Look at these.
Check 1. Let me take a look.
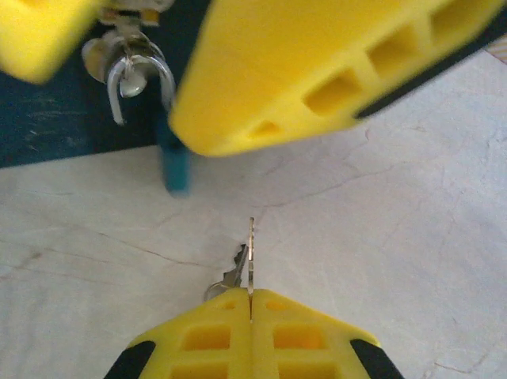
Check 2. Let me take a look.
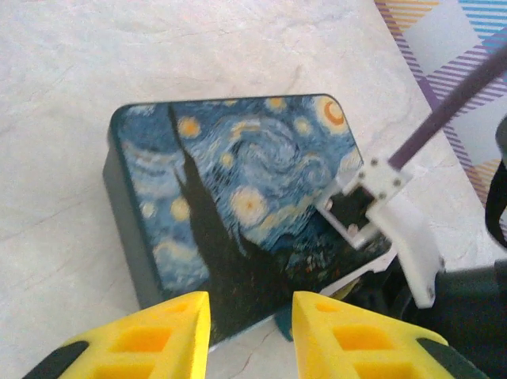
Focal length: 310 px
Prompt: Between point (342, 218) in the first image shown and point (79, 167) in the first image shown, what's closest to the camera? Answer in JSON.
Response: {"answer": "point (79, 167) in the first image shown"}

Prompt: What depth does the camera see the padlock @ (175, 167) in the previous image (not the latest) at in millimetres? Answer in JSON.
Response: {"answer_mm": 113}

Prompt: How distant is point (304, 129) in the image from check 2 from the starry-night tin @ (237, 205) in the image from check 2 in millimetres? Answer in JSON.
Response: {"answer_mm": 81}

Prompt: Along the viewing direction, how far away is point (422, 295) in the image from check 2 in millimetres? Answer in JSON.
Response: {"answer_mm": 150}

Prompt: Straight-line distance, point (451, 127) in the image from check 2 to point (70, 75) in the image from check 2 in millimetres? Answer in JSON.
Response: {"answer_mm": 574}

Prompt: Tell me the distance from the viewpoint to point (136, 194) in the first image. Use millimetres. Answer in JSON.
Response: {"answer_mm": 117}

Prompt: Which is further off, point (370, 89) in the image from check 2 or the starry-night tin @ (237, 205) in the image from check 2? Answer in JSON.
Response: {"answer": "point (370, 89) in the image from check 2"}

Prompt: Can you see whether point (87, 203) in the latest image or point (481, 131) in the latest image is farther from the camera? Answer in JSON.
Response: {"answer": "point (481, 131) in the latest image"}

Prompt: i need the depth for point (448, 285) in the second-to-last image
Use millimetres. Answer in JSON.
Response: {"answer_mm": 138}

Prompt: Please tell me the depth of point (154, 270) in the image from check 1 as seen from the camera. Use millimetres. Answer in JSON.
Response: {"answer_mm": 103}

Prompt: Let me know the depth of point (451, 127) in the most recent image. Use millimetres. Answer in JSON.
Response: {"answer_mm": 536}

